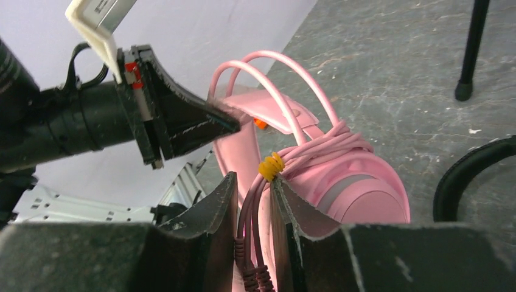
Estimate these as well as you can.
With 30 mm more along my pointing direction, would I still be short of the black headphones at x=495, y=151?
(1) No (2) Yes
(2)
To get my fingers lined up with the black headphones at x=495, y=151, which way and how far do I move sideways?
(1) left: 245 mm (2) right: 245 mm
(2)
